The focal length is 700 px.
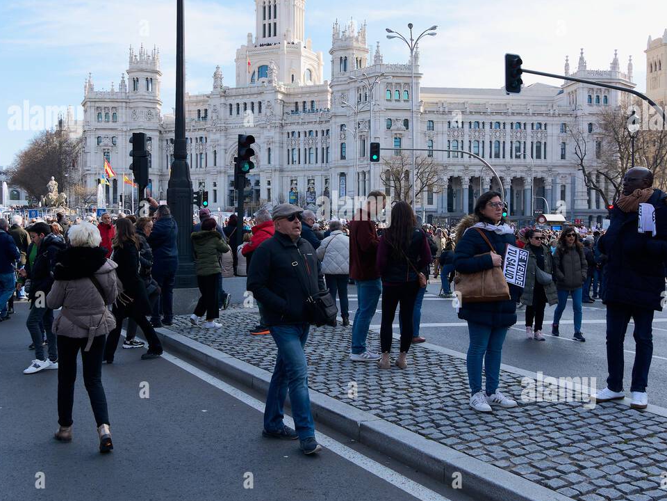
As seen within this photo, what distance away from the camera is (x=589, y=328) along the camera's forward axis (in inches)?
508

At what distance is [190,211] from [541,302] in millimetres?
7134

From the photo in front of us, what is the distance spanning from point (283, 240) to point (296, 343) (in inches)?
33.8

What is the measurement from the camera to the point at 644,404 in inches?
254

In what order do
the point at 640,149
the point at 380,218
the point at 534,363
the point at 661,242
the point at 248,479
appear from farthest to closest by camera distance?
the point at 640,149 → the point at 380,218 → the point at 534,363 → the point at 661,242 → the point at 248,479

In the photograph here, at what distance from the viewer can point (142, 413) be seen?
273 inches

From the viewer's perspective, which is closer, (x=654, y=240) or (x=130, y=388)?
(x=654, y=240)

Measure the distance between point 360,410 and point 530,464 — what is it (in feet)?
6.20

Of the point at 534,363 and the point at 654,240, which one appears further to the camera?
the point at 534,363

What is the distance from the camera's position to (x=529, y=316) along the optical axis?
1146 cm

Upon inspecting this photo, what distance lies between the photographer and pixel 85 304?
600cm

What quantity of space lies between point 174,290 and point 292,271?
8.19 metres

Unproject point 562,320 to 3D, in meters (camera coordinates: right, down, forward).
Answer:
(4.66, 1.42, 14.13)

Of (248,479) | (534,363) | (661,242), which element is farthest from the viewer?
(534,363)

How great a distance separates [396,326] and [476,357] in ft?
19.4

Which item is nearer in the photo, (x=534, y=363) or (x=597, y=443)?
(x=597, y=443)

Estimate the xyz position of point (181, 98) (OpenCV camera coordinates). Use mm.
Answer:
(-3077, -3080, 14262)

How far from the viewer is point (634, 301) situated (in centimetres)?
649

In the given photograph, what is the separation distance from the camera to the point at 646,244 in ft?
21.1

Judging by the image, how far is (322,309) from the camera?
578 cm

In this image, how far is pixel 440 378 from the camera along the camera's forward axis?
7842 millimetres

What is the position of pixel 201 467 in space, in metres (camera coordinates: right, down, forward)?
(-1.00, 1.63, 5.34)

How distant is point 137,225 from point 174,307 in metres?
2.58
